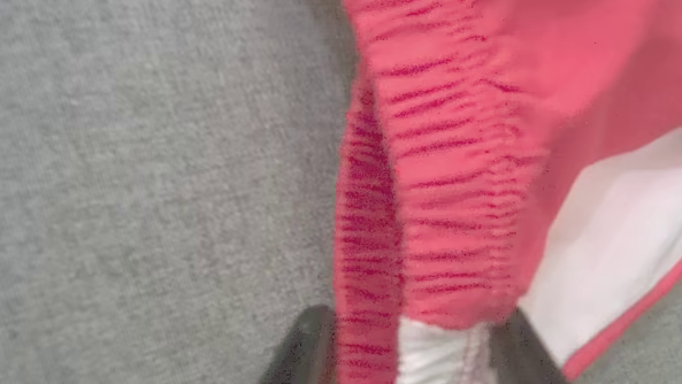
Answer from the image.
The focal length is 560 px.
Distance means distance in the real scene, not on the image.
* **point-to-point distance the spot at pixel (x=377, y=309)–the spot at pixel (x=352, y=230):** 1.6cm
* **farther of the spot at pixel (x=667, y=258) and the spot at pixel (x=531, y=159):** the spot at pixel (x=667, y=258)
* **camera range to the spot at pixel (x=377, y=309):** 10.7cm
* **the spot at pixel (x=491, y=283) camera depth:** 8.9cm
* **the spot at pixel (x=602, y=219) vs the spot at pixel (x=352, y=230) nearer:** the spot at pixel (x=352, y=230)
* **the spot at pixel (x=622, y=236) camera distance:** 13.2cm
